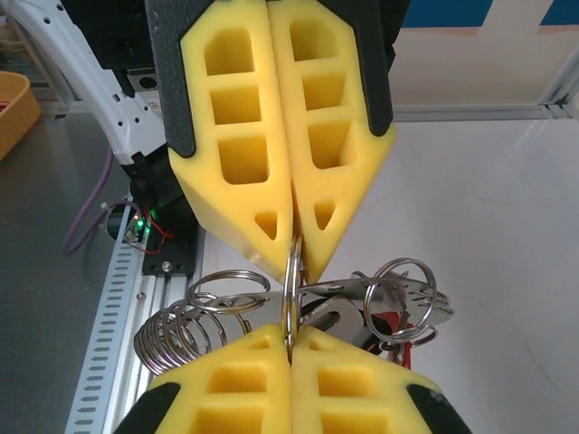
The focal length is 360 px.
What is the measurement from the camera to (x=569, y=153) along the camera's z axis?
0.635 m

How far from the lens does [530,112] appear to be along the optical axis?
0.742 m

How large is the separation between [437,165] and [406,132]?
90 mm

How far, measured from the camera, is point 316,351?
7.6 cm

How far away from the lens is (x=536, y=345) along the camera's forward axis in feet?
1.431

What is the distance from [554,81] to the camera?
743mm

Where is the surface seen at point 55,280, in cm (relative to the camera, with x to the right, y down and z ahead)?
(-31.4, 8.6, 47.6)

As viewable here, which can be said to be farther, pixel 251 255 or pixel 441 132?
pixel 441 132

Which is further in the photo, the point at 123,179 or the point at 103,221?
the point at 123,179

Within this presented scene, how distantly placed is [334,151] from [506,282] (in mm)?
505

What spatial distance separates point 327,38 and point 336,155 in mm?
27

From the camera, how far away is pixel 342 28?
82 millimetres

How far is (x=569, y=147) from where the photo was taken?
2.110ft

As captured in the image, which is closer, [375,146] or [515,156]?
[375,146]

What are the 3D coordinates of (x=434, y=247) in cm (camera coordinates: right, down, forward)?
(21.5, 4.4, 51.8)

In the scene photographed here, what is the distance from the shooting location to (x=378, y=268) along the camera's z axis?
19.53 inches

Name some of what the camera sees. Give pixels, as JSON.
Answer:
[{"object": "keyring", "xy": [291, 276]}, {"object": "red tag", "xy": [390, 318]}]

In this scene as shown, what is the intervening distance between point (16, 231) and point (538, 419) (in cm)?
71.9
